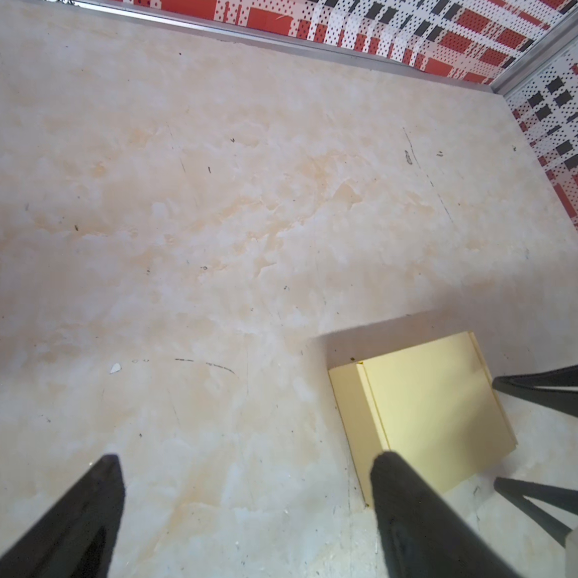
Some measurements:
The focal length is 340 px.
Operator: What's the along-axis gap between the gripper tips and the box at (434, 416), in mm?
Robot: 137 millimeters
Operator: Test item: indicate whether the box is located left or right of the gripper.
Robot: Right
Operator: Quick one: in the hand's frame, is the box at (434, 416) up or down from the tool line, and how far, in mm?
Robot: Down 128 millimeters
